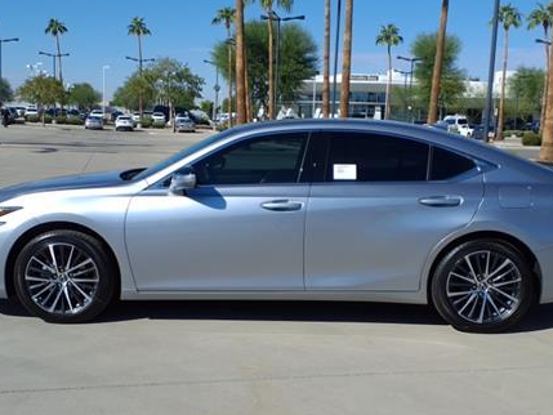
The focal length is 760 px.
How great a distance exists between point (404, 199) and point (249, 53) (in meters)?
70.2

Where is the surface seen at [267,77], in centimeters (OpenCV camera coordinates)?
(-87, -1242, 7280)

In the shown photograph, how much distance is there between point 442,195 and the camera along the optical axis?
18.3ft

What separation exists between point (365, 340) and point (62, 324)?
2278 mm

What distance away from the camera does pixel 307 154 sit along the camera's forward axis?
5682 millimetres

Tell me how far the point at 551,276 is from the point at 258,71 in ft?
227

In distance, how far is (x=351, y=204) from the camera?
5.54 meters

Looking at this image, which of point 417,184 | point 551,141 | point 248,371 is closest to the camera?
point 248,371

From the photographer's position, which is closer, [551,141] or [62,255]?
[62,255]

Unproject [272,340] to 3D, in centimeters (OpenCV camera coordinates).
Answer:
(-3, 95, 537)

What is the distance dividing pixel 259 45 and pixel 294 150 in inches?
2738

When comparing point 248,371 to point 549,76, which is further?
point 549,76

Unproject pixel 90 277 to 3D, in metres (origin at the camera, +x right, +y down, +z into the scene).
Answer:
(-1.39, 0.53, 5.65)

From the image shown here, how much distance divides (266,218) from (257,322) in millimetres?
857

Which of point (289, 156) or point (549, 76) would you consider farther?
point (549, 76)

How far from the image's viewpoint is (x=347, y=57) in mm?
37386

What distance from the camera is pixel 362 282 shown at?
557cm

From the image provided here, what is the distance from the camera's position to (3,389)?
4459mm

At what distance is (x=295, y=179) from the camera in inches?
222

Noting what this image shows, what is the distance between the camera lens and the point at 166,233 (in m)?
5.53

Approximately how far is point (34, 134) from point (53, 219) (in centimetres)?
4402

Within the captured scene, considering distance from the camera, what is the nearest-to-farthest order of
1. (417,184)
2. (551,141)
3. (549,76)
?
1. (417,184)
2. (551,141)
3. (549,76)

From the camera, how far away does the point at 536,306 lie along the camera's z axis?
21.3ft
